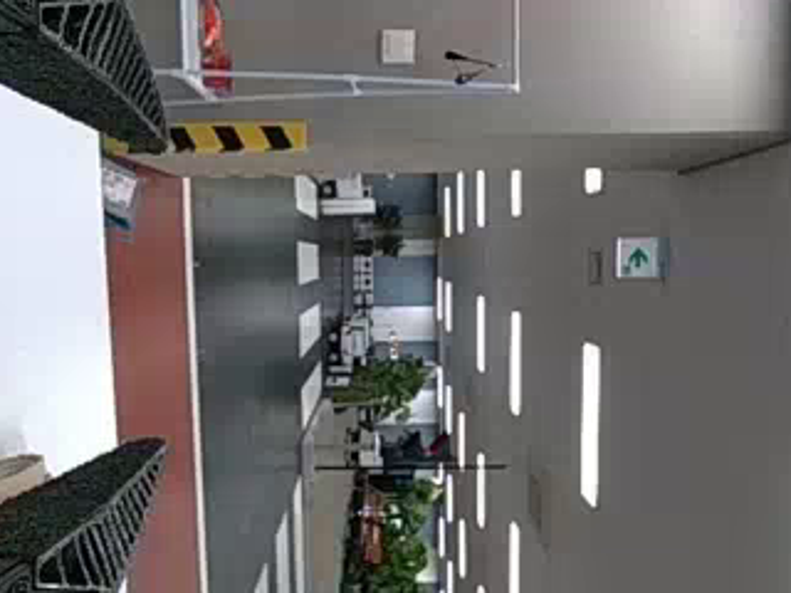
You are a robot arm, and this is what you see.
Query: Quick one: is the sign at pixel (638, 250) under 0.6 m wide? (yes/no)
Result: yes
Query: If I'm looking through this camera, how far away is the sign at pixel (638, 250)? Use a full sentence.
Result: The sign at pixel (638, 250) appears at a camera distance of 2.99 m.
